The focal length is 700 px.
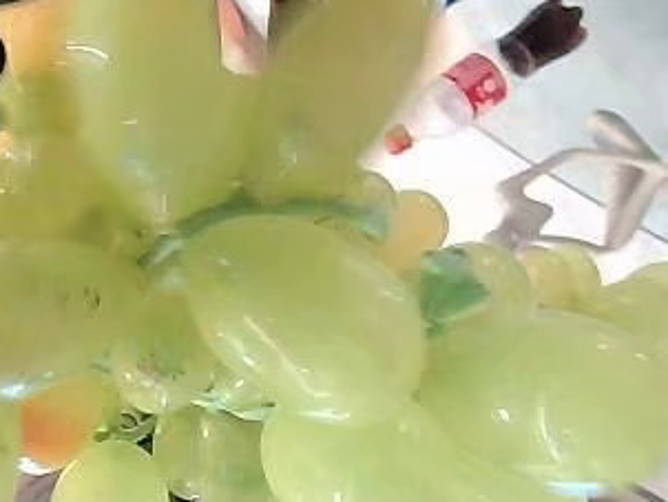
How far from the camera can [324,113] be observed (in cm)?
10.1

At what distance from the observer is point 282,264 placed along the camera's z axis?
90 millimetres

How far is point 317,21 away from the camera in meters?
0.105

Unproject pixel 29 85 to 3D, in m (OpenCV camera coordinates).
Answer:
(-0.041, -0.023, 0.091)

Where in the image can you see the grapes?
[279, 330]

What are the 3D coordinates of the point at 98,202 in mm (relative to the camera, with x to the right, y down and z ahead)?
(-32, -6, 91)

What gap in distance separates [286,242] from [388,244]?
0.094 ft

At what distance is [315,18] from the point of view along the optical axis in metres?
0.106

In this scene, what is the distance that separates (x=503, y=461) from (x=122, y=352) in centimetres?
5.4

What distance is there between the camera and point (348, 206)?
0.108m

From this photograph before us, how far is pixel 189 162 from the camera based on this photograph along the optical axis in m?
0.093

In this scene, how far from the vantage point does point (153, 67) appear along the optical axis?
0.302ft

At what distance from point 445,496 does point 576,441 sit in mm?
19

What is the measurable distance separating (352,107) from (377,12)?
15 mm

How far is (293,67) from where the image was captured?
10.2cm
